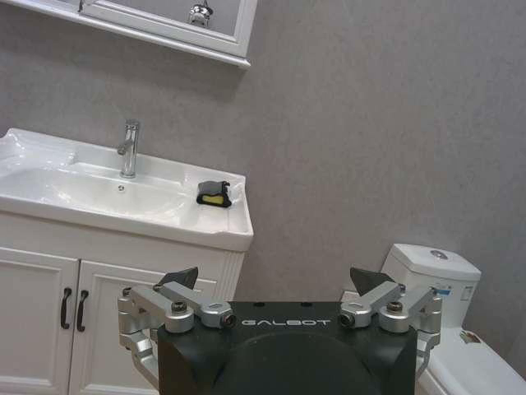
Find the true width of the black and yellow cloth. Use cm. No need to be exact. Something like 8 cm.
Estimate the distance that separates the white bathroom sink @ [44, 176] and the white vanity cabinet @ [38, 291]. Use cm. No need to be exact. About 34 cm.
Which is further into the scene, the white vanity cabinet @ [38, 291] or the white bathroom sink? The white bathroom sink lies farther out.
